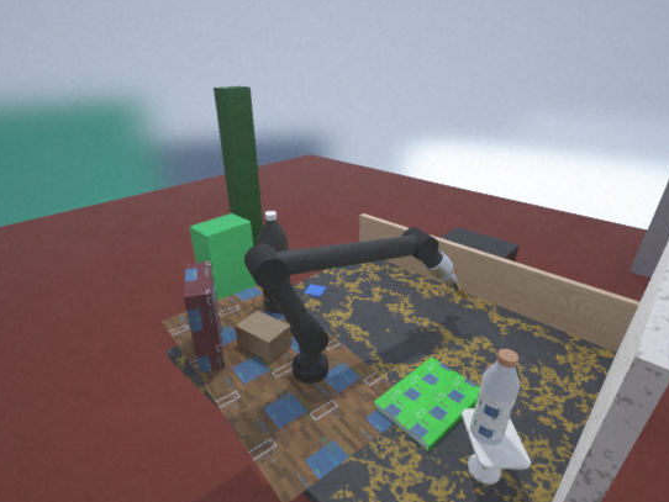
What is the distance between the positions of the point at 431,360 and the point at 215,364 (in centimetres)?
54.4

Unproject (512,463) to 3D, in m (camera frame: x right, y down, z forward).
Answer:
(0.298, 0.357, 0.636)

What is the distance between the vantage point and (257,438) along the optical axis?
784 mm

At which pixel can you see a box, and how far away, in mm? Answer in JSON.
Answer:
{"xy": [204, 316], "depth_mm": 882}

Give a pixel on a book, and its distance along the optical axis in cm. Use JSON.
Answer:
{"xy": [428, 402], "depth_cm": 85.0}

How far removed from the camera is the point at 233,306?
3.963ft

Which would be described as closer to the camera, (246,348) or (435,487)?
(435,487)

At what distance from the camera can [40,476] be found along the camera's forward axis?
1625 millimetres

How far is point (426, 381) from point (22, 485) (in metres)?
1.830

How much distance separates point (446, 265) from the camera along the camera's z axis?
1.019m

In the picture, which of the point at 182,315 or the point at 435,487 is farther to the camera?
the point at 182,315

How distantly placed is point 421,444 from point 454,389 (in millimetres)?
169

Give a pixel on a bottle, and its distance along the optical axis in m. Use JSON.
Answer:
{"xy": [495, 399], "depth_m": 0.619}

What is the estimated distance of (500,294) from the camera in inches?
47.38

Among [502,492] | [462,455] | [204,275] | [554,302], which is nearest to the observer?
[502,492]

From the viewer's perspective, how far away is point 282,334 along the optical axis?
3.260ft

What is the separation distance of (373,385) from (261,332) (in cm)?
31.4

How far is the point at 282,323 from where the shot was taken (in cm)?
102.2

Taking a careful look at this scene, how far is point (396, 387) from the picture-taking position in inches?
34.98

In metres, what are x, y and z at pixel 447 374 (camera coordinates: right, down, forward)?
(0.274, 0.303, 0.929)
